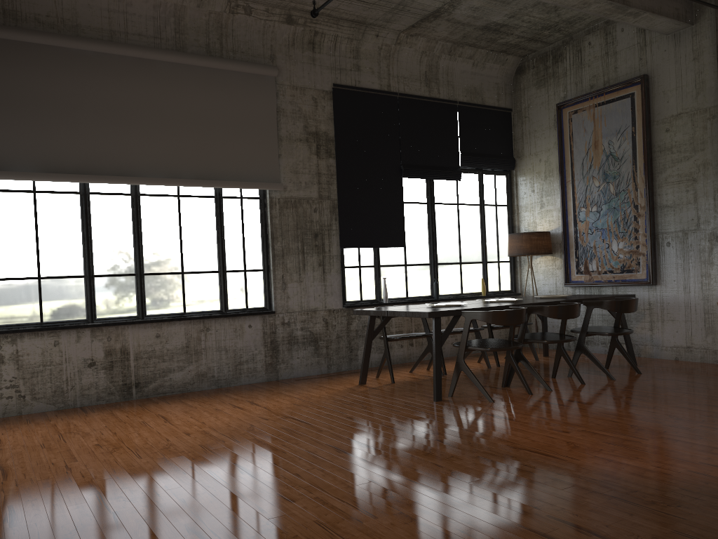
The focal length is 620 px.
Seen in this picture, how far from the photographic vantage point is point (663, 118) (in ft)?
29.7

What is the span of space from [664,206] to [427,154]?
374cm

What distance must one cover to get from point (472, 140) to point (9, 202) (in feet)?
24.0

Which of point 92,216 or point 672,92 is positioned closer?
point 92,216

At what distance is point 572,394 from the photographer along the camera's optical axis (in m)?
6.96

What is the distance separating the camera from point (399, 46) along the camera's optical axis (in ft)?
32.9

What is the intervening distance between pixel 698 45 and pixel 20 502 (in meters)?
9.51

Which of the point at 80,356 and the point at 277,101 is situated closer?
the point at 80,356

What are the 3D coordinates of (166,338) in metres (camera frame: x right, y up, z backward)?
(-2.53, -0.64, -8.16)

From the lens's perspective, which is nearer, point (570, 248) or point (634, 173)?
point (634, 173)

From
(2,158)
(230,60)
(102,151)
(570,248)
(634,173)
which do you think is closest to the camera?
(2,158)

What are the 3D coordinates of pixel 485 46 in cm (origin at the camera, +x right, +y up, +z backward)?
(216, 415, -1062)

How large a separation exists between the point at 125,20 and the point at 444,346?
6.78 m

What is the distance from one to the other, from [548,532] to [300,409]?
389 centimetres

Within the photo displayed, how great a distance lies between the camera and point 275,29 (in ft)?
29.4

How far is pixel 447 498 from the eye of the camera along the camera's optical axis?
3879 millimetres

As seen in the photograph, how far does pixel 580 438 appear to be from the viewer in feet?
16.7

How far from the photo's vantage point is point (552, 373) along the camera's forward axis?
846cm

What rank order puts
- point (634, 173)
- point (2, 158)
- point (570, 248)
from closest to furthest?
point (2, 158), point (634, 173), point (570, 248)

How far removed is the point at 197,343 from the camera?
27.4ft

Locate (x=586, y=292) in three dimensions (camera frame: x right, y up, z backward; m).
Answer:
(3.78, -0.05, -10.33)

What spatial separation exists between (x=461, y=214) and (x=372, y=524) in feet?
26.5

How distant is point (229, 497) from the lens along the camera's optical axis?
13.4 feet
